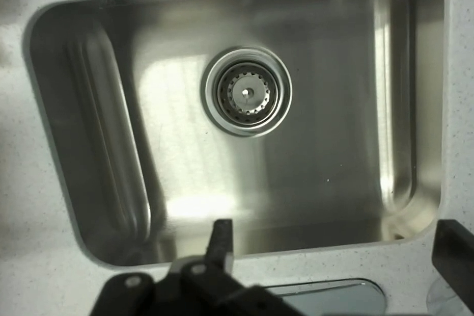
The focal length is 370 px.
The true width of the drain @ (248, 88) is 0.119 m.
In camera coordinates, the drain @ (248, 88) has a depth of 0.510 m.
